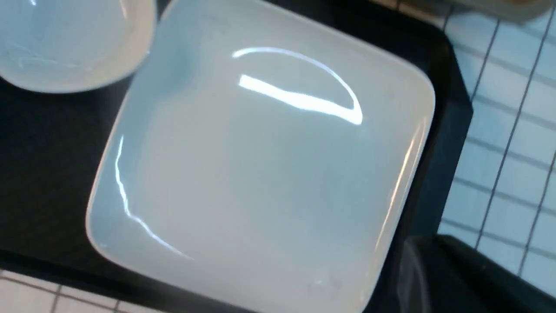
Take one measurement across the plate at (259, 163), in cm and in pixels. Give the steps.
True span ≈ 24.2 cm
Edges: (121, 108), (402, 209)
Span in the image = √((402 - 121)² + (209 - 108)²) = 299 px
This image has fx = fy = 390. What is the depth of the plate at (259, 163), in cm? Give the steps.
Distance = focal length · true span / span in the image = 390 · 24.2 / 299 = 31.6 cm
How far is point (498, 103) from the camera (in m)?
0.362
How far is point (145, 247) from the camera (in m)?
0.312
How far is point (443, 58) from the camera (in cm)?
34.1
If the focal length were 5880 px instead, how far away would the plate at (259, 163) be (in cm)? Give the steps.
Distance = focal length · true span / span in the image = 5880 · 24.2 / 299 = 475.9 cm
